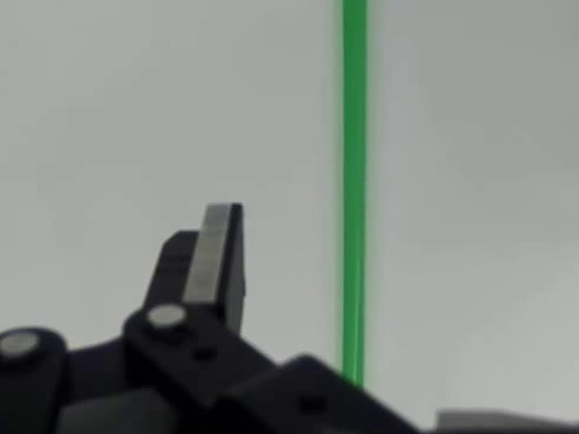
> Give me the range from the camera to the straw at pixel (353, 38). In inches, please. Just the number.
10.3
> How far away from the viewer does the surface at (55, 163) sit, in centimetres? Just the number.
28.9
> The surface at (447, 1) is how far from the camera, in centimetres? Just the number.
25.6
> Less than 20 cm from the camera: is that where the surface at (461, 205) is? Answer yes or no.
no
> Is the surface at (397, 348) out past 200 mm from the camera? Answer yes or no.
yes
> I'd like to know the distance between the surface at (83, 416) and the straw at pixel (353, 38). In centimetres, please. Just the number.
18.3
